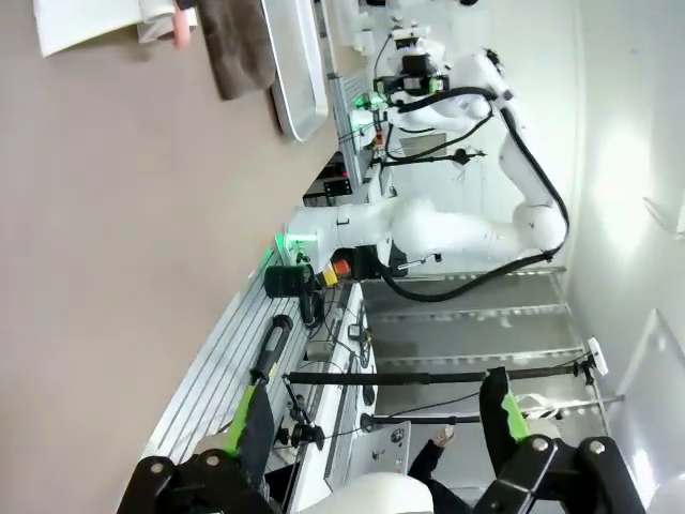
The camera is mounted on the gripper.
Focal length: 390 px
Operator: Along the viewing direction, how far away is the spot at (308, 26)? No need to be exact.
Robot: Approx. 0.78 metres.
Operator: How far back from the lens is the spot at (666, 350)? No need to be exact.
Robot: Approx. 1.82 metres.
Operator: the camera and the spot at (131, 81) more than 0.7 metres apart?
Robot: No.
